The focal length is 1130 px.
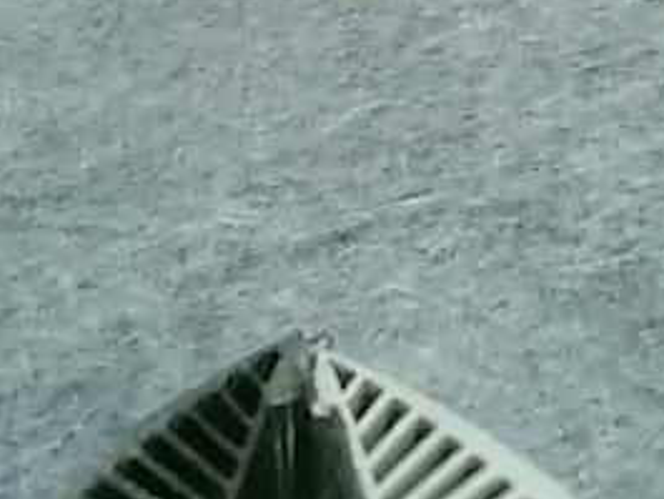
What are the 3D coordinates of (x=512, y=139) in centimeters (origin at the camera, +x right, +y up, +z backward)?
(3.5, 2.1, -21.4)

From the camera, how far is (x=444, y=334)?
197mm

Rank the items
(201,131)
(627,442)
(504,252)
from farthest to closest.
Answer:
(201,131) > (504,252) > (627,442)

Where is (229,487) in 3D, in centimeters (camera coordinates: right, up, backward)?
(-0.9, -2.2, -10.6)

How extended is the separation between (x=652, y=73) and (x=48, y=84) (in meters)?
0.130

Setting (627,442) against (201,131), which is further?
(201,131)

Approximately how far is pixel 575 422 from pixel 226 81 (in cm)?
10.4

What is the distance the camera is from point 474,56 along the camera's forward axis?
0.744 ft

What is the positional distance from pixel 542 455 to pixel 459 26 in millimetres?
93

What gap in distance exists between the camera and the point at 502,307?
197mm

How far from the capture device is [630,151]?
207mm

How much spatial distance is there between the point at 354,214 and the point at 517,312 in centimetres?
3.8

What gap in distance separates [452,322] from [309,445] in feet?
0.271

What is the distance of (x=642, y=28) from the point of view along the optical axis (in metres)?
0.220

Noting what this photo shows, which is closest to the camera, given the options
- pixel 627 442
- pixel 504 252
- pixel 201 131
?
pixel 627 442

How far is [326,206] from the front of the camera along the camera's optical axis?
0.217 metres

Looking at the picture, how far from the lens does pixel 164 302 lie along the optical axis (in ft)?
0.706

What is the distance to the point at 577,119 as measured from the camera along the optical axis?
0.213 meters

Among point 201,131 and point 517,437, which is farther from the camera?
point 201,131

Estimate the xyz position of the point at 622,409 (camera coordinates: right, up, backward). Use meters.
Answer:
(0.047, -0.026, -0.183)

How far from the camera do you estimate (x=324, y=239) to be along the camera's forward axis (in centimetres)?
21.3

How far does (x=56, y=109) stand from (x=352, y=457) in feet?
0.525
